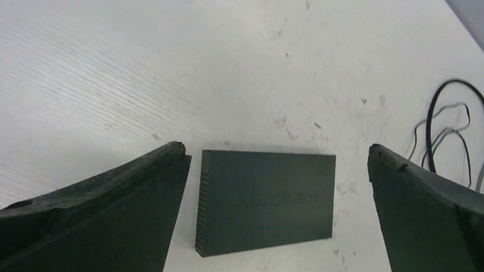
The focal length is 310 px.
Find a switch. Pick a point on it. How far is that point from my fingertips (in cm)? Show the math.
Where the fingertips would meet: at (276, 148), depth ≈ 14.9 cm
Switch: at (268, 199), depth ≈ 32.4 cm
Ahead = object depth - fingertip depth = 32.4 - 14.9 = 17.5 cm
Right of the fingertips ≈ -1.4 cm
Down from the fingertips ≈ 7.3 cm
Total distance = √(ahead² + right² + down²) = √(17.5² + (-1.4)² + 7.3²) = 19.0 cm
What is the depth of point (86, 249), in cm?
7.5
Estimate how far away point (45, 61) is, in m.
0.248
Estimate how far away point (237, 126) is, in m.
0.337
